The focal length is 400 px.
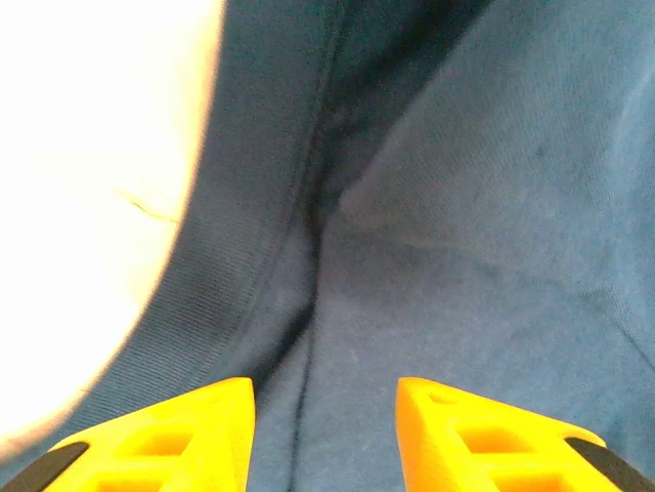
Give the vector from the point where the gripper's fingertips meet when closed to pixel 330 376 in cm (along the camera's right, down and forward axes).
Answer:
(0.2, 0.5, 3.1)

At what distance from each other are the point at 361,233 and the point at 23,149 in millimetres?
78

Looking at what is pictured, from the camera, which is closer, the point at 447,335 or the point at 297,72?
the point at 297,72

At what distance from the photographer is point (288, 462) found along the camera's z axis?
132 mm

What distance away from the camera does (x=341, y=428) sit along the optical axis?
5.26 inches

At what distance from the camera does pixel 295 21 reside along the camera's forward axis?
84 millimetres

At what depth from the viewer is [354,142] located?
0.323 feet

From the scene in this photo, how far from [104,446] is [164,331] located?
4.2 cm

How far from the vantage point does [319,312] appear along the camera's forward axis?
114 mm

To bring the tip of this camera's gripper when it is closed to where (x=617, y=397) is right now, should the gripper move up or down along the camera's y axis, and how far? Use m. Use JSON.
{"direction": "down", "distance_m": 0.022}

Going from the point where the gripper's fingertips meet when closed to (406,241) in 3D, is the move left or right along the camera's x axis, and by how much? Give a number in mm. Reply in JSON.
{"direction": "right", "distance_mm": 22}

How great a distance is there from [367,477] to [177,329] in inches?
3.68

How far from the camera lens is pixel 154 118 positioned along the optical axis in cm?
8.6

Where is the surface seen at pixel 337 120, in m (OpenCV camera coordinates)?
(0.004, -0.030, 0.095)

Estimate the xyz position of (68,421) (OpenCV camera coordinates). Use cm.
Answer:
(-6.8, 4.7, 10.6)

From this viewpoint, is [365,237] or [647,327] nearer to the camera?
[365,237]

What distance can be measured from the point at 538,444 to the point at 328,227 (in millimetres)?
64

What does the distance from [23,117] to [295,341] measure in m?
0.08

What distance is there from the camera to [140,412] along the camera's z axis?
0.240 ft

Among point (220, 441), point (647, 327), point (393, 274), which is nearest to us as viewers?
point (220, 441)

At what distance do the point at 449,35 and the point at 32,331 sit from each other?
119 millimetres

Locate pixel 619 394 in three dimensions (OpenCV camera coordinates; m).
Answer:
(0.115, 0.056, 0.153)

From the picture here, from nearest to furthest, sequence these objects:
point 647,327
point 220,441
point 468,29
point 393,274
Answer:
point 220,441
point 468,29
point 393,274
point 647,327

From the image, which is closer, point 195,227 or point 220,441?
point 220,441

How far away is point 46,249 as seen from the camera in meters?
0.09

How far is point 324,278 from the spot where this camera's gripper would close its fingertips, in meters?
0.03

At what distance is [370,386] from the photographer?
5.11 inches
